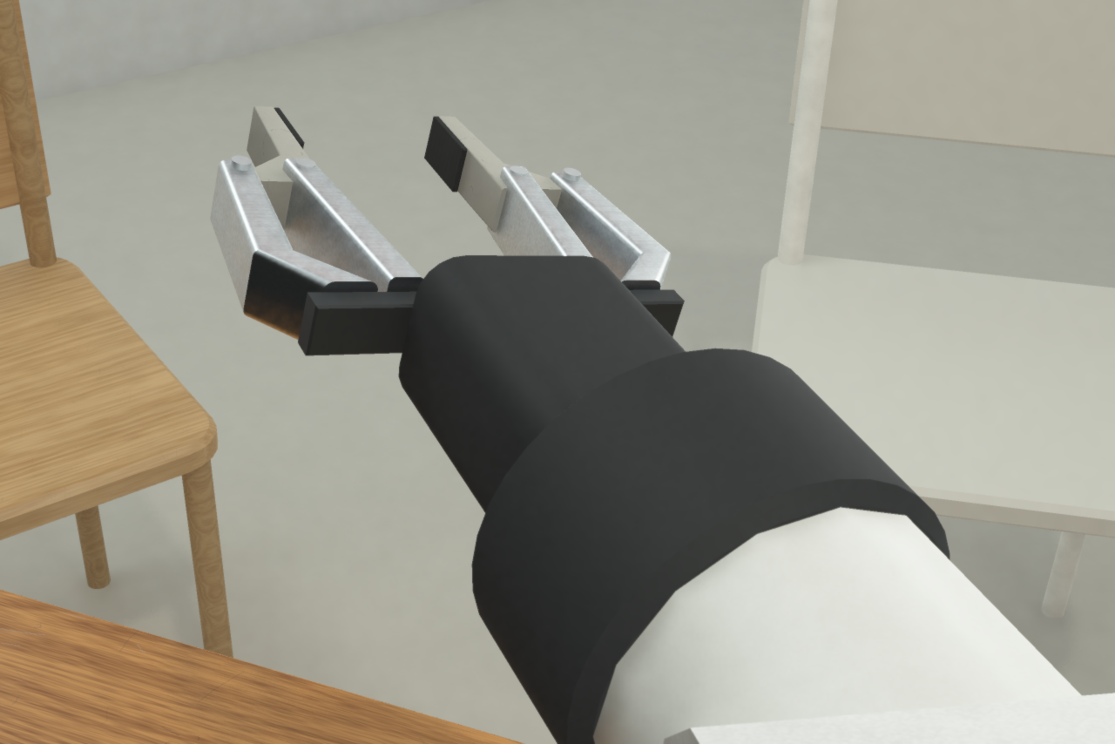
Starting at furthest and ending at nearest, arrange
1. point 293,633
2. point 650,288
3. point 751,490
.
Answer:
point 293,633 > point 650,288 > point 751,490

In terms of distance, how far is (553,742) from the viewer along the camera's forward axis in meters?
1.77

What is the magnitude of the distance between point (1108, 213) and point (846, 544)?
282.8cm

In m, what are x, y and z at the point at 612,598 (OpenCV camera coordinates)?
(0.008, 0.034, 0.236)

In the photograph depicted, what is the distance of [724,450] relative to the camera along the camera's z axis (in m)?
0.24

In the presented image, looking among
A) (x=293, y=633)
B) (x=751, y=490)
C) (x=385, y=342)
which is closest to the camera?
(x=751, y=490)

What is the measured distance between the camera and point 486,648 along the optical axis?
188.9cm

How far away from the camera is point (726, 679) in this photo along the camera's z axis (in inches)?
8.71

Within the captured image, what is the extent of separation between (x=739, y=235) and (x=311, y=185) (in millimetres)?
2451

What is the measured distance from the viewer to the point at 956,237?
9.124 feet

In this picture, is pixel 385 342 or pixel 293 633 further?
pixel 293 633

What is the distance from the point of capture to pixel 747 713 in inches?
8.53

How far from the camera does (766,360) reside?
10.71 inches

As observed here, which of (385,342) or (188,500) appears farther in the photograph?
(188,500)

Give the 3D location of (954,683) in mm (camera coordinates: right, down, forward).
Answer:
(53, 42, 211)

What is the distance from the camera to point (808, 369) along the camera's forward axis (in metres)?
1.58

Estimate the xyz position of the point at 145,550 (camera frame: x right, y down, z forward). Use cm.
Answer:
(-52.8, 22.8, 201.8)

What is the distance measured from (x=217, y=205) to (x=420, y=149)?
8.831 ft

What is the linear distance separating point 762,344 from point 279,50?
2.06 metres

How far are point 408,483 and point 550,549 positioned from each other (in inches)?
75.38

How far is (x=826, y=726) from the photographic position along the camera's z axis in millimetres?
201

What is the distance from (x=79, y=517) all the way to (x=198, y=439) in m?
0.52

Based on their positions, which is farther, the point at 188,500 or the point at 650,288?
the point at 188,500
